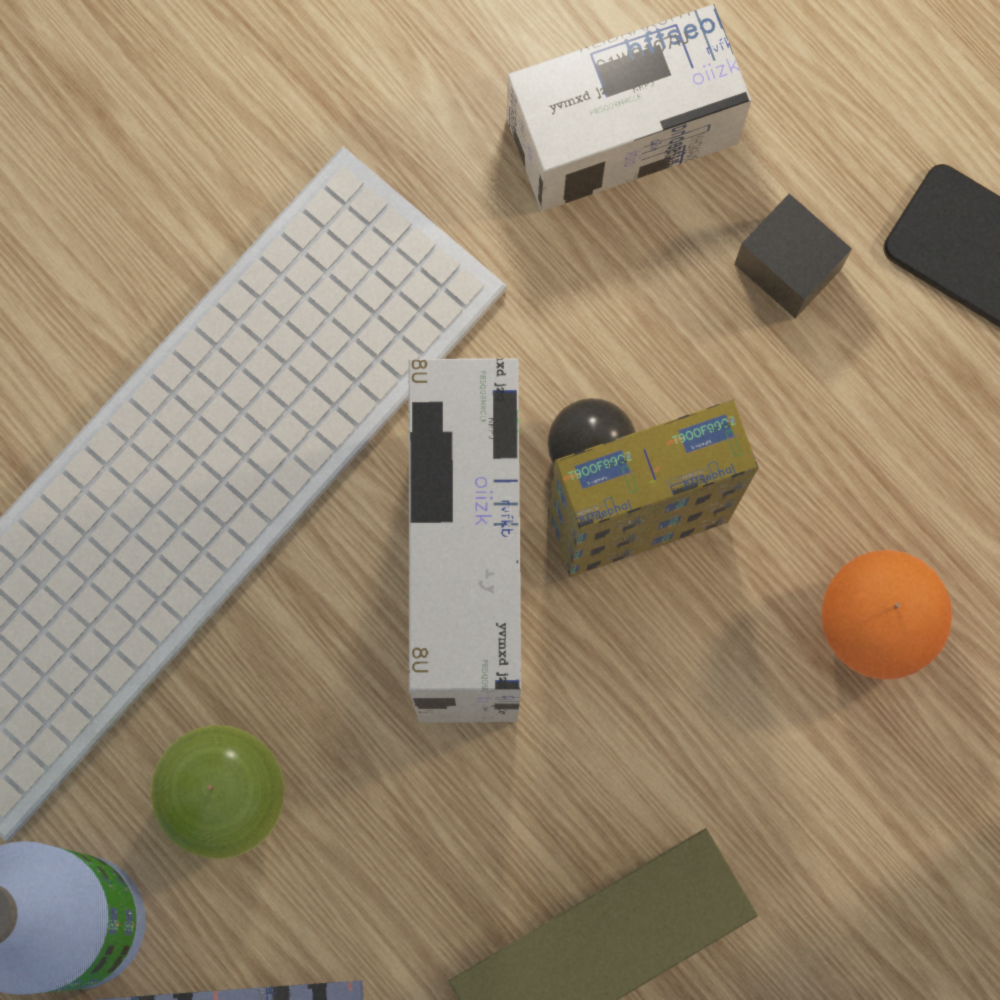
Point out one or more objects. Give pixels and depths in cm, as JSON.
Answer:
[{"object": "block", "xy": [792, 255], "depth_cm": 152.4}, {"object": "keyboard", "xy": [213, 460], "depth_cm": 153.3}]

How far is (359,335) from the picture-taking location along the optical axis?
5.072 ft

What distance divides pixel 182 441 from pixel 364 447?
107 millimetres

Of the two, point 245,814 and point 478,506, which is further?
point 245,814

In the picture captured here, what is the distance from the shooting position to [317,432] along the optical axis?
1539mm

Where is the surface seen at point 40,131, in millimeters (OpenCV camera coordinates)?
(-277, -222, 1584)

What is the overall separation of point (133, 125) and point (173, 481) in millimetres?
223

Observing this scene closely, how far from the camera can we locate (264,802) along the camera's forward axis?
1459mm

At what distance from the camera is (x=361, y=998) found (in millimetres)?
1497

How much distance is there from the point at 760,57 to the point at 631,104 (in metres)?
0.131

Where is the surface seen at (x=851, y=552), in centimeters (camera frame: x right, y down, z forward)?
(20.6, 3.1, 154.2)

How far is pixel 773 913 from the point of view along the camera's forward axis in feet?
4.944

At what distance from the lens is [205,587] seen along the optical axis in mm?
1520

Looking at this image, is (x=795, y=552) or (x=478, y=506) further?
(x=795, y=552)

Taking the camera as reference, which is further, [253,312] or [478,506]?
[253,312]

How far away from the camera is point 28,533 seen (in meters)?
1.525

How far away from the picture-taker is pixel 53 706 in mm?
1508

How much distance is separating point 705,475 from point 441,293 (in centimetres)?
25.5
